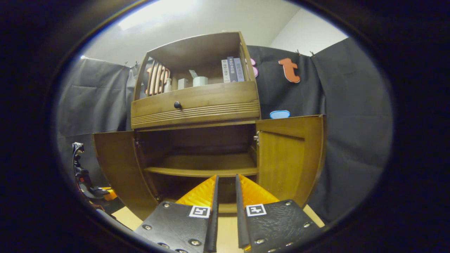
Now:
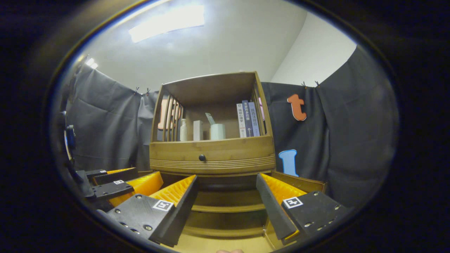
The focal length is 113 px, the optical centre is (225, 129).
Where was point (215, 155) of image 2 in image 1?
[191, 101]
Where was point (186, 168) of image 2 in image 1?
[163, 120]
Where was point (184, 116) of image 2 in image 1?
[170, 78]
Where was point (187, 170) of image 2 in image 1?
[164, 122]
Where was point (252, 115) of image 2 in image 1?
[237, 69]
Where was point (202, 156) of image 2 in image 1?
[178, 103]
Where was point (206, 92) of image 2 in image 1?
[191, 52]
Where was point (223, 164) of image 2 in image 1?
[199, 111]
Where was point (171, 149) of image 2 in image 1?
[149, 102]
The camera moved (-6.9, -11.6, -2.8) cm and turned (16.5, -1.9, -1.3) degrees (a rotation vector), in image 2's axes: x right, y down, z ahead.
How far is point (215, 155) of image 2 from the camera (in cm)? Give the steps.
In image 1: (191, 101)
Lens distortion: too large to triangulate
Estimated depth ≈ 43.2 cm
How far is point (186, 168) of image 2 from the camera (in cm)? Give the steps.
In image 1: (163, 120)
Lens distortion: too large to triangulate
Estimated depth ≈ 41.9 cm
